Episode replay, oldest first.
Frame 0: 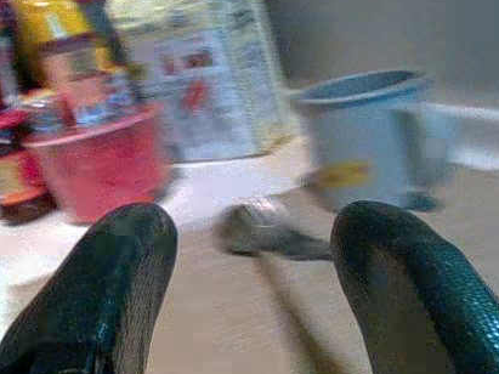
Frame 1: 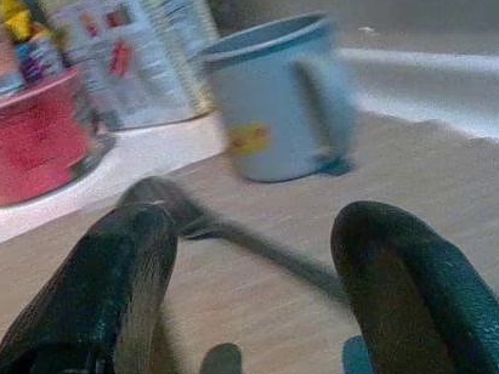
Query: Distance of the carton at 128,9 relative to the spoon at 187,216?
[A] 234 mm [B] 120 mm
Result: A
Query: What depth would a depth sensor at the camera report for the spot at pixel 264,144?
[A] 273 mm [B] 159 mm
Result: A
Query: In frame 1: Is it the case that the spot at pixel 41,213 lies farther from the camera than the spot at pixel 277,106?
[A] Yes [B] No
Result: A
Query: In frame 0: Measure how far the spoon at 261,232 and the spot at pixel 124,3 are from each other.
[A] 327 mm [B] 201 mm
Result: A
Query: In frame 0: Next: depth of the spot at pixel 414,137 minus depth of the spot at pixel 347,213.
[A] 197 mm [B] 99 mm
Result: A
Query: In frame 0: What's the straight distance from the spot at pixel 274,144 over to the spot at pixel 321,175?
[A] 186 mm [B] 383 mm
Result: A
